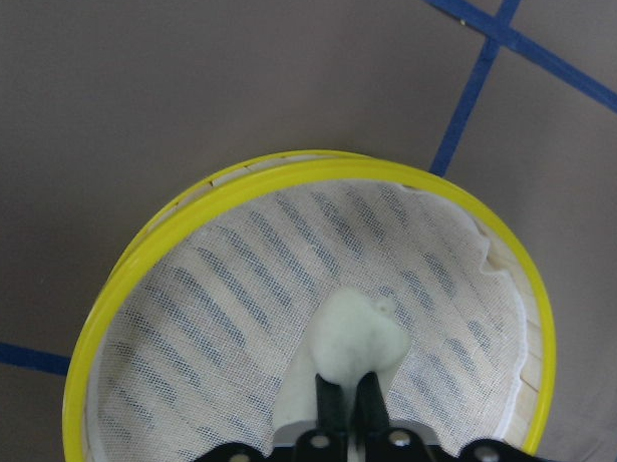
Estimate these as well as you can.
pixel <587, 353> range from camera (cm): 31.3
pixel <515, 163> range from camera (cm): 26.7
pixel <65, 291> range from camera (cm): 21.9
pixel <78, 456> range from camera (cm): 17.7
pixel <105, 97> range from camera (cm): 20.7
